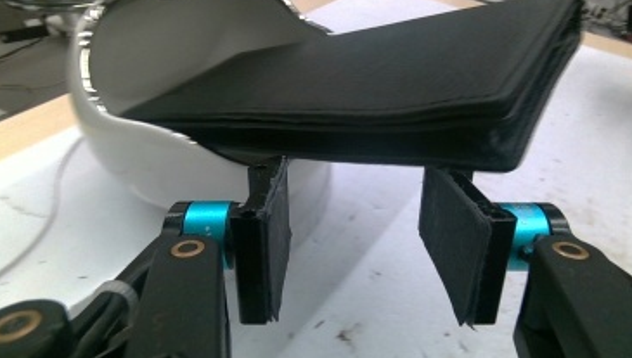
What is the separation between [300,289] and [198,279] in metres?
0.141

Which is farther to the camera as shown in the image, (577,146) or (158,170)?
(577,146)

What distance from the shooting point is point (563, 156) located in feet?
0.972

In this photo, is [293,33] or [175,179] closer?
[175,179]

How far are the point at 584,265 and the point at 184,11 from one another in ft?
0.688

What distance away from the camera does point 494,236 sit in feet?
0.243

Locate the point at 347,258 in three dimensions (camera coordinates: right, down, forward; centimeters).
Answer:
(1.8, 4.5, 21.2)

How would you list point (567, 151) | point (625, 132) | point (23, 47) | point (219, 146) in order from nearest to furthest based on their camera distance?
point (219, 146), point (567, 151), point (625, 132), point (23, 47)

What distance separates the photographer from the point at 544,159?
0.954 feet

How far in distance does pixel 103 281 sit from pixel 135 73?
0.354 feet

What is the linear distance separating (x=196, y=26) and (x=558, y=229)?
208mm

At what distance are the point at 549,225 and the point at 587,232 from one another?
0.207 meters

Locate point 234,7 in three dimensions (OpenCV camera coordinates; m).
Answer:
(-0.048, -0.101, 0.222)

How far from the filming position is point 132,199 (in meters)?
0.216

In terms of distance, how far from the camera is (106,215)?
207mm

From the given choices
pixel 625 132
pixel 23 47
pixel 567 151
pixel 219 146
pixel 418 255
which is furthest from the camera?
pixel 23 47

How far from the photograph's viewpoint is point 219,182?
0.151 meters

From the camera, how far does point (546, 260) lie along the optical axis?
0.068 m

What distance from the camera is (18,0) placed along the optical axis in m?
0.796

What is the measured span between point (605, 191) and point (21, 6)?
1056 millimetres

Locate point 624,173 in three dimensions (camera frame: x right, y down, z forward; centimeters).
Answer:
(24.1, -0.4, 28.6)

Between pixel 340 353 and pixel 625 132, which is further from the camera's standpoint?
pixel 625 132

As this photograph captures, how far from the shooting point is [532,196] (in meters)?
0.261
